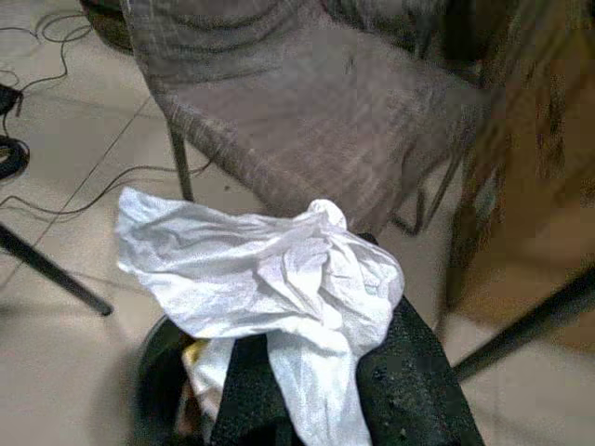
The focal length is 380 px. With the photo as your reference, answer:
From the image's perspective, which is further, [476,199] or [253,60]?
[476,199]

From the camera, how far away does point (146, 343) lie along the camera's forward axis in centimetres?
53.5

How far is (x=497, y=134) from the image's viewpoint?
79.5 centimetres

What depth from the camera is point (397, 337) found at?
0.207 feet

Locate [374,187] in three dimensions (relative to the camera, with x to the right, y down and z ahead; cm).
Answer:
(9.9, -4.2, 48.9)

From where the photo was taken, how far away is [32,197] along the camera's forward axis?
98.7 centimetres

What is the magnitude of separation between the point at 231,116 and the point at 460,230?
588 millimetres

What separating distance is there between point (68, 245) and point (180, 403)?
53.8cm

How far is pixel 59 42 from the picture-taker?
1.352m

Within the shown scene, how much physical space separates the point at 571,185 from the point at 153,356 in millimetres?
620

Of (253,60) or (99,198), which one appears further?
(99,198)

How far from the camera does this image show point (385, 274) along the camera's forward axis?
0.224 ft

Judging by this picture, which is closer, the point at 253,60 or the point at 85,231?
the point at 253,60

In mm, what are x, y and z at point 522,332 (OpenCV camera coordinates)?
(266, 134, 443)

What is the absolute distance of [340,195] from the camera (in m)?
0.478

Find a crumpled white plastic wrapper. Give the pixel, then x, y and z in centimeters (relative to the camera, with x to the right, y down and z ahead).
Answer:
(265,269), at (-0.6, 0.9, 6.7)

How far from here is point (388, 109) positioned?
0.571m
